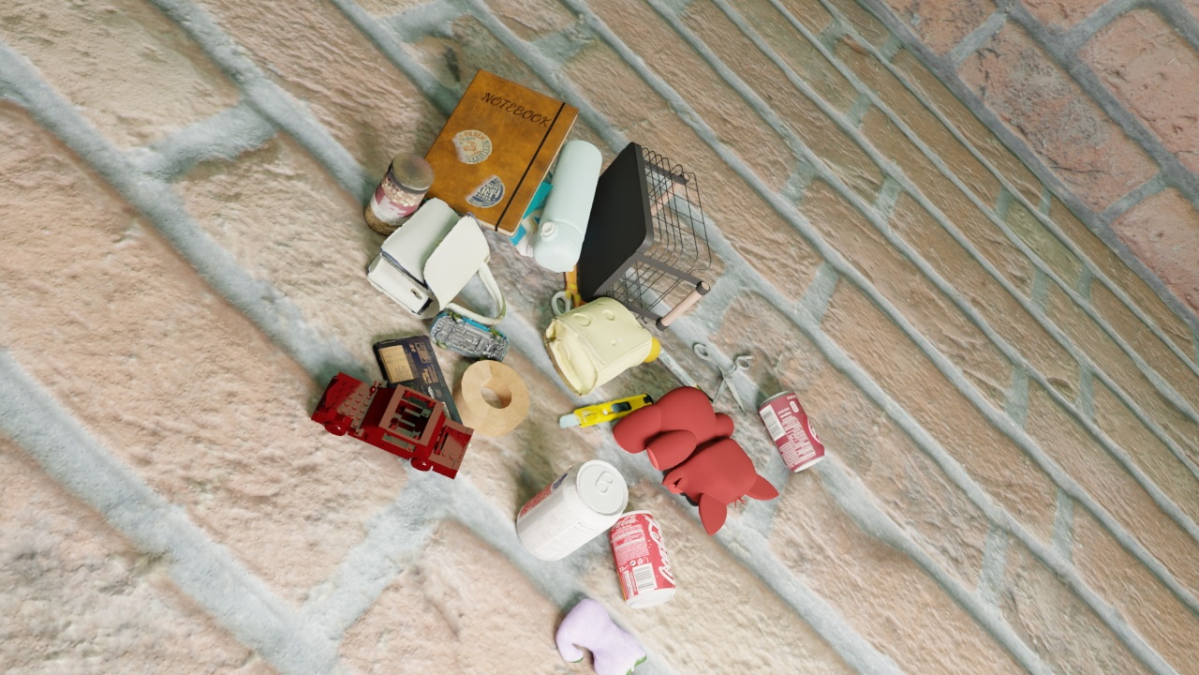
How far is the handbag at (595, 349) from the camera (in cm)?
117.7
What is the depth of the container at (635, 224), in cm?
128.0
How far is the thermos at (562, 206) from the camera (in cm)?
121.5
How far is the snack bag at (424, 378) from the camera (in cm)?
102.3
